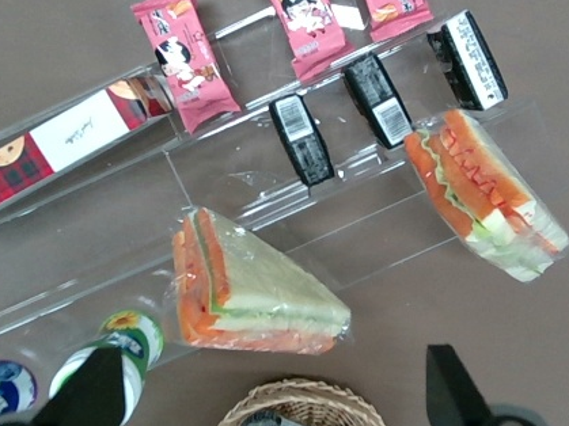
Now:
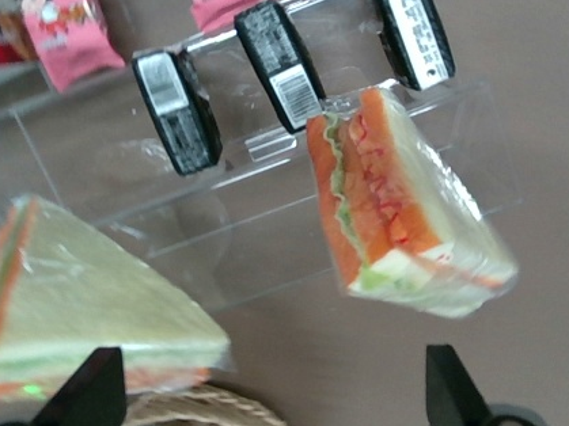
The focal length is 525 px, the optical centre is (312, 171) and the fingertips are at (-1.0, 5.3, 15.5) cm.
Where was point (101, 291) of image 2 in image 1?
[269, 269]
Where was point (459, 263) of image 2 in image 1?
[536, 222]
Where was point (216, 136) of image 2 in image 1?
[329, 156]
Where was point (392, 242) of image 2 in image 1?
[493, 205]
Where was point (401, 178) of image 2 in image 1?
[491, 164]
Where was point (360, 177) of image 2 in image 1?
[457, 169]
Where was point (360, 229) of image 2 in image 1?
[467, 201]
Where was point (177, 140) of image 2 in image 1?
[305, 159]
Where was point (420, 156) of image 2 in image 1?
[498, 152]
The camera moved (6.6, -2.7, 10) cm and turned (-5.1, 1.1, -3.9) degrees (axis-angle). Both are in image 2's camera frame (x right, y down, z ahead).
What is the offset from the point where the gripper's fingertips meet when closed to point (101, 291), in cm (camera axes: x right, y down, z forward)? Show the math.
Match in image 1: (269, 269)
Lens distortion: small
With the camera's turn undone = (269, 269) rotated by (5.1, -1.1, 3.9) degrees = (255, 218)
Disparity in x = 255 - 101 = 154 px
Pixels from centre = 255 - 312 = -57 px
Depth = (focal length · move right - pixels from centre · move ahead) / disparity = (525 · 6.6 - (-57) · 10) / 154 = (3465 - (-570)) / 154 = 4035 / 154 = 26.2 cm
Right of the camera = (x - centre x) · depth / focal length = (101 - 312) · 26.2 / 525 = -10.5 cm
Down from the camera = (y - centre y) · depth / focal length = (291 - 171) · 26.2 / 525 = 6.0 cm
Offset = (right, down, depth) - fingertips = (-10.5, 6.0, 26.2) - (-1.0, 5.3, 15.5) = (-9.5, 0.7, 10.7) cm
Between the fingers? no
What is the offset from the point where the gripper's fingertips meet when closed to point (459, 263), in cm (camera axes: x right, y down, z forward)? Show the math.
Match in image 1: (536, 222)
Lens distortion: small
With the camera's turn undone = (536, 222) rotated by (5.1, -1.1, 3.9) degrees = (521, 189)
Disparity in y = 189 - 263 = -74 px
Pixels from centre = 189 - 171 = 18 px
Depth = (focal length · move down - pixels from centre · move ahead) / disparity = (525 · (-2.7) - 18 · 10) / (-74) = (-1417.5 - 180) / (-74) = -1597.5 / (-74) = 21.6 cm
Right of the camera = (x - centre x) · depth / focal length = (459 - 312) · 21.6 / 525 = 6.0 cm
Down from the camera = (y - centre y) · depth / focal length = (263 - 171) · 21.6 / 525 = 3.8 cm
Offset = (right, down, depth) - fingertips = (6.0, 3.8, 21.6) - (-1.0, 5.3, 15.5) = (7.0, -1.5, 6.1) cm
Between the fingers? no
